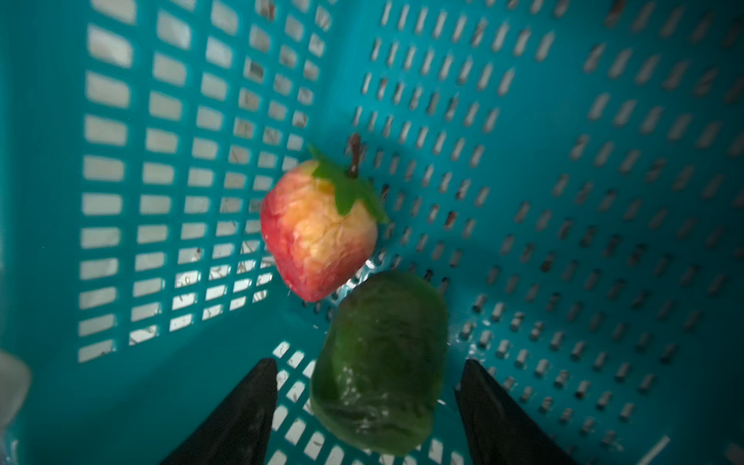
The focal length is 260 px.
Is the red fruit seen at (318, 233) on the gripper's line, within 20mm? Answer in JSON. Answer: {"result": false}
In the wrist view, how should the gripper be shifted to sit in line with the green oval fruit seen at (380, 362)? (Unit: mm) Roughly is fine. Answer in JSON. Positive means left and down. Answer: {"left_mm": -5, "down_mm": -5}
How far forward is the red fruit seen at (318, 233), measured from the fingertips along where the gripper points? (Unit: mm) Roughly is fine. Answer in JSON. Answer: {"result_mm": 27}
